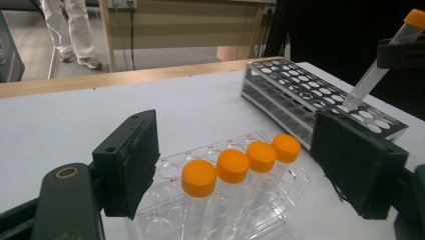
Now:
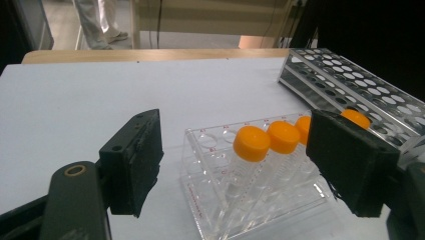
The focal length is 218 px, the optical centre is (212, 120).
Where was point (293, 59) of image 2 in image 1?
[252, 72]
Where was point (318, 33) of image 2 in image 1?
[290, 38]
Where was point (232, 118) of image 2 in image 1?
[190, 141]
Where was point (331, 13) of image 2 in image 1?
[299, 19]
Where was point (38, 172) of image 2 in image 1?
out of view
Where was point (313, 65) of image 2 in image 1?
[269, 78]
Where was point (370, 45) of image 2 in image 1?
[338, 47]
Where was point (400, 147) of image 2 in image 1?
hidden
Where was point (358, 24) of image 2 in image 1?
[325, 28]
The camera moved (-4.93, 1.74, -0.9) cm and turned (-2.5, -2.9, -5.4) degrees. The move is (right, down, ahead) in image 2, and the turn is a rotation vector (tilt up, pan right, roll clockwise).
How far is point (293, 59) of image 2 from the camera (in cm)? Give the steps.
Same point in image 1: (252, 72)
Lens distortion: small
With the camera's turn undone = (252, 72) rotated by (2.5, 2.9, 5.4) degrees = (269, 66)
Disparity in x = 269 - 293 = -24 px
Pixels from centre = 269 - 212 = 57 px
Depth = (focal length * move right - pixels from centre * move ahead) / disparity = (218 * (-4.93) - 57 * (-0.9)) / (-24) = (-1074.74 - (-51.3)) / (-24) = -1023.44 / (-24) = 42.6 cm
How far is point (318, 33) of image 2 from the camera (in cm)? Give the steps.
Same point in image 1: (290, 38)
Lens distortion: small
With the camera's turn undone = (290, 38) rotated by (2.5, 2.9, 5.4) degrees = (312, 34)
Disparity in x = 312 - 318 = -6 px, too small to triangulate
Estimated depth ≈ 151.1 cm
